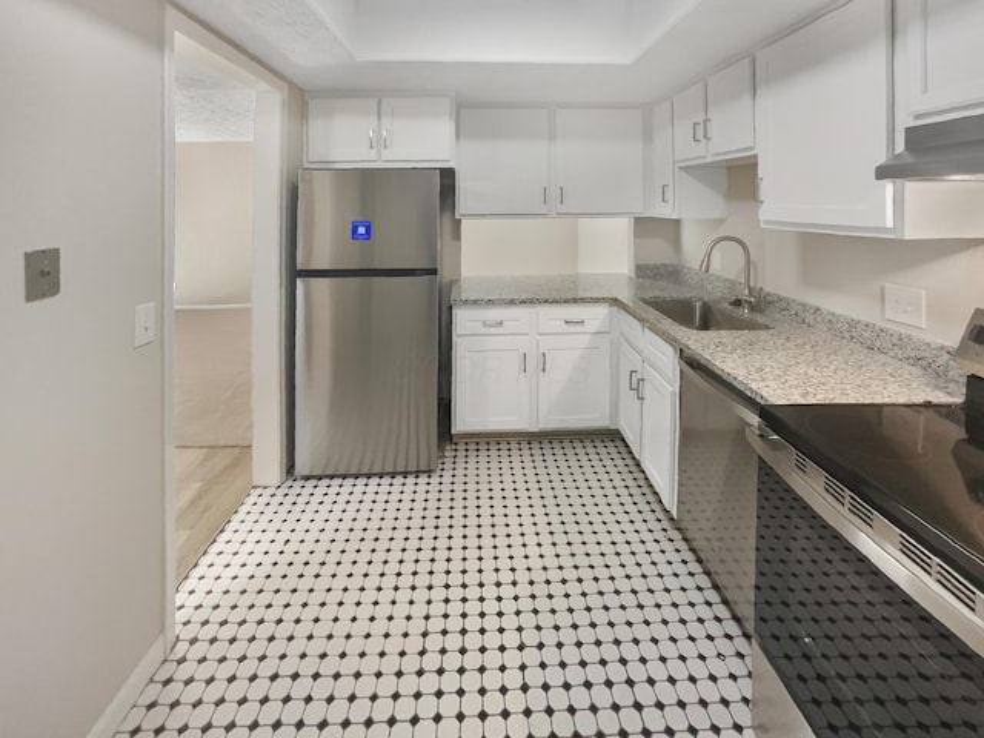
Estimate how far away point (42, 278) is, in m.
1.312
